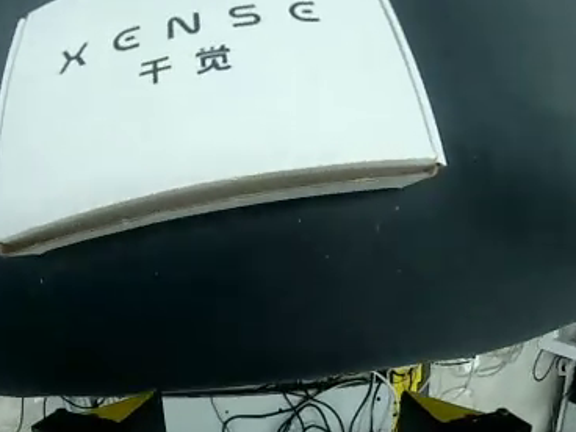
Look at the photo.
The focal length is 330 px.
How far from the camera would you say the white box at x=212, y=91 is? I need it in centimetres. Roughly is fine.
11cm

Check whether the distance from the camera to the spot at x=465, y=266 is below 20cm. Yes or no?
yes

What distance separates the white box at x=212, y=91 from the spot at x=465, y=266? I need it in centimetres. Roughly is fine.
15cm

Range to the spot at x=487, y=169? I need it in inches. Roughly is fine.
7in

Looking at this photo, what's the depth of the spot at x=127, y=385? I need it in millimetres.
134mm

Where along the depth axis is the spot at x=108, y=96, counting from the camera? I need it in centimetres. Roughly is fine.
11cm

